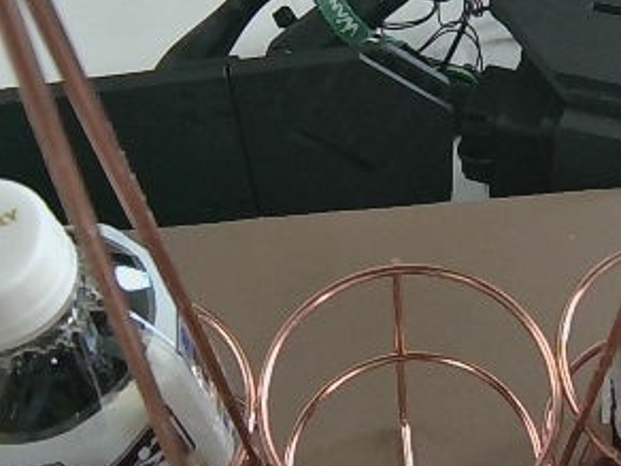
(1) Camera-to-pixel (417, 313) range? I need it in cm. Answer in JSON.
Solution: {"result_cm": 42.7}
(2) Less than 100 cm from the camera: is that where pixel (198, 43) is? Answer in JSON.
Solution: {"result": true}
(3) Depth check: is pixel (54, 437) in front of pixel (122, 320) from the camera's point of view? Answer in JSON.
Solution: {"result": false}
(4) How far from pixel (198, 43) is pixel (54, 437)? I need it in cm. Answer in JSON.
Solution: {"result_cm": 43.2}
